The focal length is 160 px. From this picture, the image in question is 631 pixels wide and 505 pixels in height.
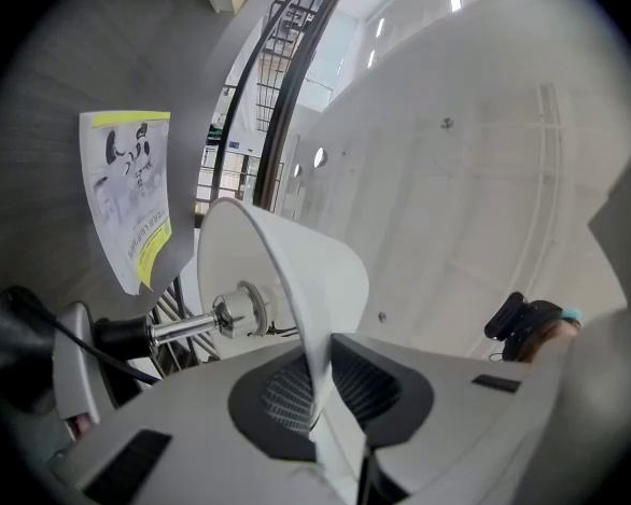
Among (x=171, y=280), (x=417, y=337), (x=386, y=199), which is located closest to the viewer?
(x=171, y=280)

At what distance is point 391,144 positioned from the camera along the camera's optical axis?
7.886 ft

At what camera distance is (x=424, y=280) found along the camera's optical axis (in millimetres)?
1995

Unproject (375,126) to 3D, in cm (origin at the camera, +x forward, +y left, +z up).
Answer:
(265.1, -117.5, 248.7)

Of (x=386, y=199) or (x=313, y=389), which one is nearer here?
(x=313, y=389)

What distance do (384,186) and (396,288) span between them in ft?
5.58

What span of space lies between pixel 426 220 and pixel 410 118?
1753 mm

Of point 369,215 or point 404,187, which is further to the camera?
point 369,215

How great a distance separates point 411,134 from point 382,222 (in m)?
1.55

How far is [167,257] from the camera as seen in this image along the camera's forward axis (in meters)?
0.33

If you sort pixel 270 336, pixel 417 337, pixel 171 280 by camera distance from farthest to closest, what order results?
pixel 417 337
pixel 171 280
pixel 270 336

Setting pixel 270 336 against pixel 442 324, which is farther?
pixel 442 324

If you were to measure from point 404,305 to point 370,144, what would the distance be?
116.96 inches

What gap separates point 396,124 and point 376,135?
0.46m

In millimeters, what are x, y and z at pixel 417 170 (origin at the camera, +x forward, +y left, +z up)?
(2069, -1517, 1233)

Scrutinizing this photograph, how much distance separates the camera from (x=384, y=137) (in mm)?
2497

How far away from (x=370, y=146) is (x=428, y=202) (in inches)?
65.03

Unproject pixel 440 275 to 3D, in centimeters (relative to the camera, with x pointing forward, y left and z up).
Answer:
(181.1, -164.0, -28.5)

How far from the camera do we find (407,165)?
2190 mm

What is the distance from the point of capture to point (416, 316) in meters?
2.04

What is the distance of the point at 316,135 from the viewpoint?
433.2 centimetres

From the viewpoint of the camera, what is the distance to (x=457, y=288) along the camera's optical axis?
5.313 ft

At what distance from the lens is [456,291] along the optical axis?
1626 millimetres
